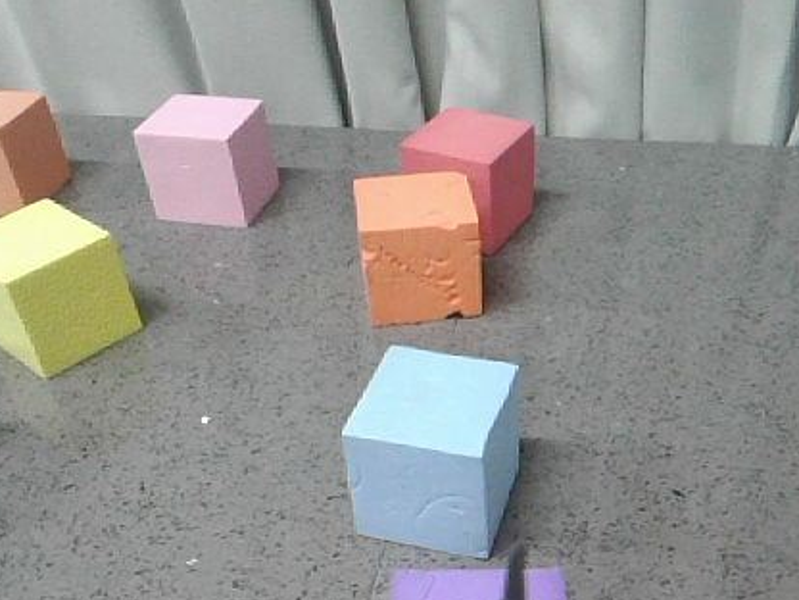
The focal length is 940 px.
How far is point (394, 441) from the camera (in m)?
0.37
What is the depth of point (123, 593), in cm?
39.2
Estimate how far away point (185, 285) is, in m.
0.56
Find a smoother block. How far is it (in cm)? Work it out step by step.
Position in the image: (433, 427)
Edge pixels: (415, 545), (445, 355)
Span in the image = sqrt((445 - 415)^2 + (545 - 355)^2) = 192 px
Real span: about 8.2 cm
Distance from the camera = focal length * real span / span in the image = 940 * 8.2 / 192 = 40.1 cm
